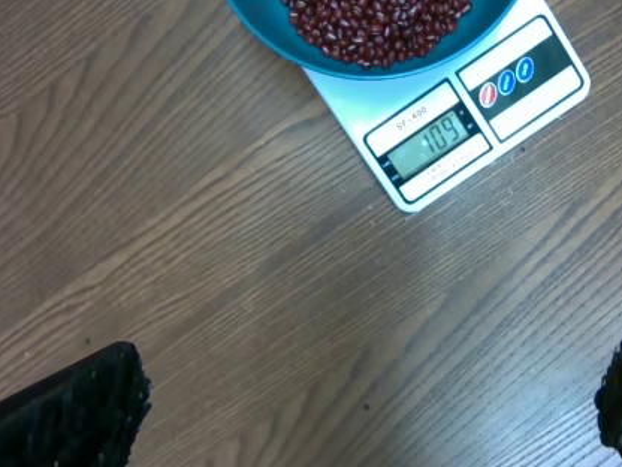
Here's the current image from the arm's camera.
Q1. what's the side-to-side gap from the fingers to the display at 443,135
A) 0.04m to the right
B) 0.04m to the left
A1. A

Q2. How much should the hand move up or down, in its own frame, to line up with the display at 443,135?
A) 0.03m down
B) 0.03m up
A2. A

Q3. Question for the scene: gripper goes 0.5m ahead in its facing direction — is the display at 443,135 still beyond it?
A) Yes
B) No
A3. B

